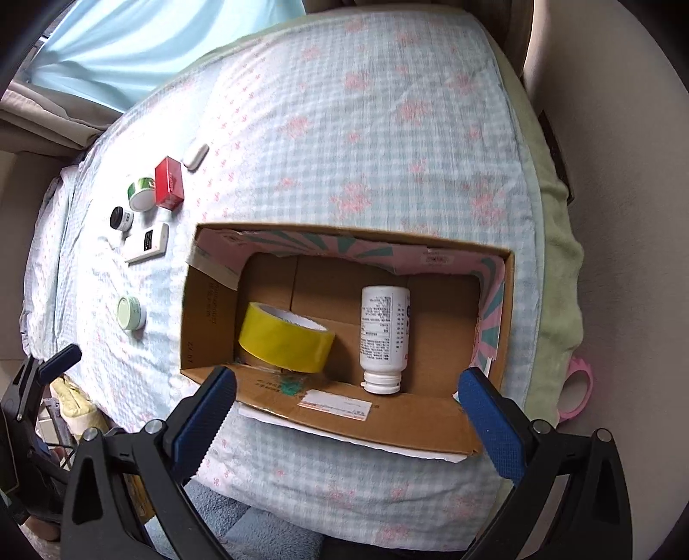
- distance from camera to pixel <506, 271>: 179 millimeters.
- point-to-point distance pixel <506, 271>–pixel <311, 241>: 178 millimeters.
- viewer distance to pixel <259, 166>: 353 millimeters.
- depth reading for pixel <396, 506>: 266 millimeters.
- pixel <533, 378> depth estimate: 247 millimeters.
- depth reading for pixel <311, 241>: 252 millimeters.
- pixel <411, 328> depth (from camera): 283 millimeters.
